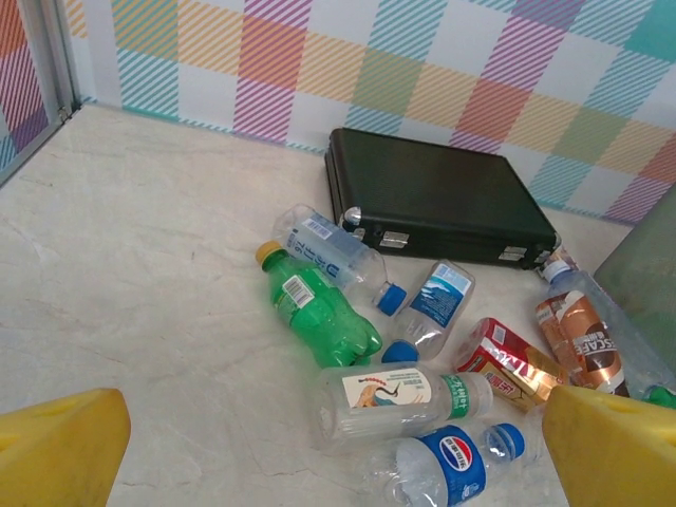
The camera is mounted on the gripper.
From the blue label near 456,453, in which camera directions and by how much does the green bottle near 313,306 lie? Left/right, up/down, forward/back please. Use inches.
Left: 4.4 inches, up: 4.1 inches, forward: 2.7 inches
Can you tell me if the white-labelled bottle near 306,232 is right or left of the blue label near 456,453 in this shot?
Left
If the white-labelled bottle near 306,232 were slid to the blue label near 456,453, which way would it move in the image, down or up?
Down
Would the fingertips end up beyond the white-labelled bottle near 306,232 if the gripper moved forward exactly 8.7 inches? (Y/N)
N
